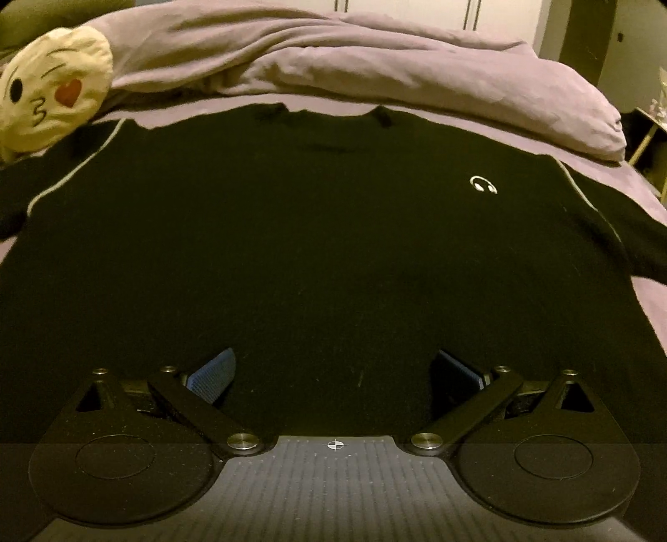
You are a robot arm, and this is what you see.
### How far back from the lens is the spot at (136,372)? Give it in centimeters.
That's 12.9 centimeters.

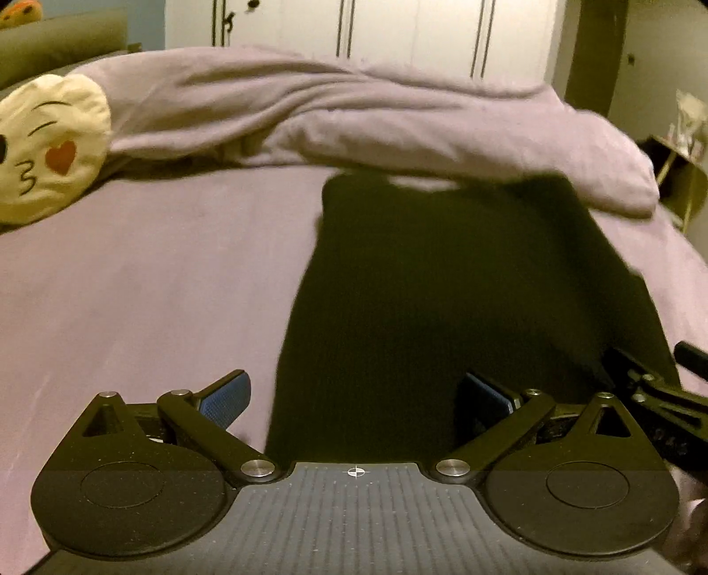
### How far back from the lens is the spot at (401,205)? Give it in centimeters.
That's 25.2 centimeters.

